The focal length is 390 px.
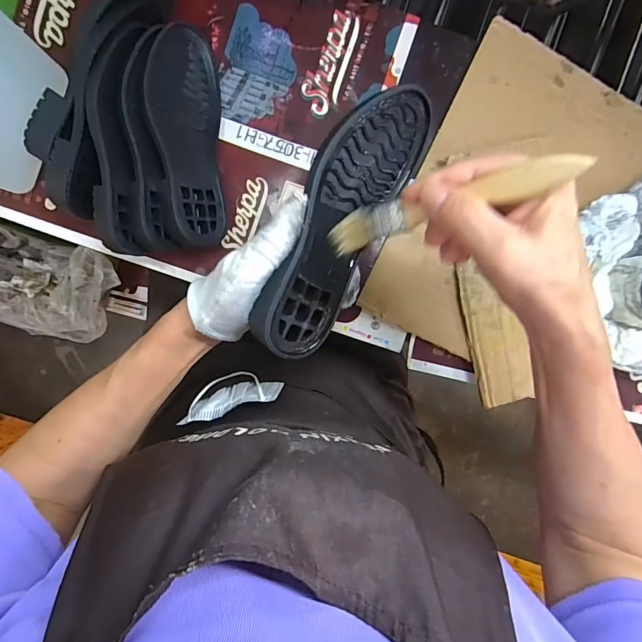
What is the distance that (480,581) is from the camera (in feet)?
0.661

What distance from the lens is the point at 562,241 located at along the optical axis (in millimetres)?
202

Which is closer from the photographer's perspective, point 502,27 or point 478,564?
point 478,564

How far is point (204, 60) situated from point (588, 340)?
1.328 ft

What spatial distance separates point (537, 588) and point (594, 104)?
45.9 cm

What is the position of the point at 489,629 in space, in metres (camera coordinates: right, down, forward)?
(0.080, 0.147, 0.184)

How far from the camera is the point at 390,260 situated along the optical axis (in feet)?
1.261

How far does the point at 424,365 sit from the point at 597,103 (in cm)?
32.6

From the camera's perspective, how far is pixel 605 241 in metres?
0.383

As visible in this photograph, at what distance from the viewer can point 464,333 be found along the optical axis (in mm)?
399

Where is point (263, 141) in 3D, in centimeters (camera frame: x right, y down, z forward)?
(-6.0, -18.5, 39.8)

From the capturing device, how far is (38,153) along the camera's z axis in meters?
0.350

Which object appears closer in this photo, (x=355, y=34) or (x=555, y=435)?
(x=555, y=435)

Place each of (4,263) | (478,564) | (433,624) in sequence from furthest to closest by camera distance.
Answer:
(4,263) → (478,564) → (433,624)

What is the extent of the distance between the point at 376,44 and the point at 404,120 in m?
0.188

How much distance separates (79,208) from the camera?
35.4 centimetres

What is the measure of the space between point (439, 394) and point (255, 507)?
45.32 inches

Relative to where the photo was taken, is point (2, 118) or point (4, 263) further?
point (4, 263)

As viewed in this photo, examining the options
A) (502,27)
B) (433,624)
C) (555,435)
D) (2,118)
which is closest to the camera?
(433,624)

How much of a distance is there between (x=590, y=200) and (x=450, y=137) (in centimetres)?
15.3

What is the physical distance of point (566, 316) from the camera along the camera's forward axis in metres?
0.213

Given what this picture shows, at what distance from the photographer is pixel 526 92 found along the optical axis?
38.7cm

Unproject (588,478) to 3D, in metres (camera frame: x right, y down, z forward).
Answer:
(0.182, 0.107, 0.262)
